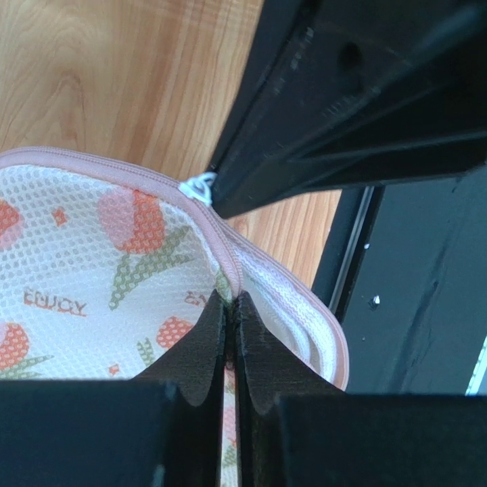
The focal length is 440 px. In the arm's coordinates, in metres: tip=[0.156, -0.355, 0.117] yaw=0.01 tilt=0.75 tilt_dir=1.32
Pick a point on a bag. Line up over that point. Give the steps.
Bag: at (84, 251)
Where the gripper would land: (189, 251)
Offset right in the picture ≈ -0.049 m
Offset up in the picture ≈ 0.015 m
Picture right, in the arm's axes = (cos(yaw), sin(yaw)) = (cos(0.01), sin(0.01)) = (1.000, 0.010)
Picture up, in the arm's axes = (-sin(yaw), cos(yaw)) = (-0.010, 1.000)
Move = offset right · picture right + offset up · picture up = -0.049 · (1.000, 0.010) + 0.015 · (-0.010, 1.000) = (-0.049, 0.015) m
Goal = tip + move = (0.156, -0.355) + (-0.049, 0.015) = (0.107, -0.340) m
Length of the move = √((-0.049)² + 0.015²) = 0.051 m
Already lined up (within 0.02 m)? 0.051 ≥ 0.02, so no
